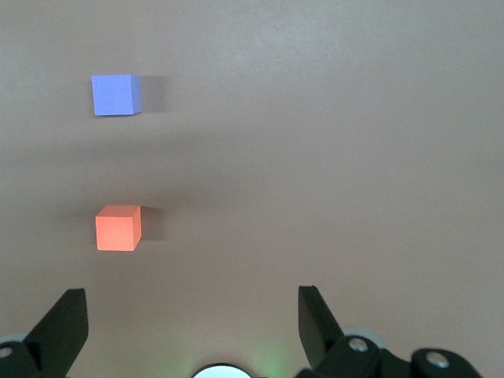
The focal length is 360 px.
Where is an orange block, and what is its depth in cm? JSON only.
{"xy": [116, 221], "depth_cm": 59.5}
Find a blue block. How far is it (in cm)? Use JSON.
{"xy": [116, 93], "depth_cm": 54.0}
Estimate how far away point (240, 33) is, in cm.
57.5
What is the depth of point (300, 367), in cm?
71.8
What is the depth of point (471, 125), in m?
0.60
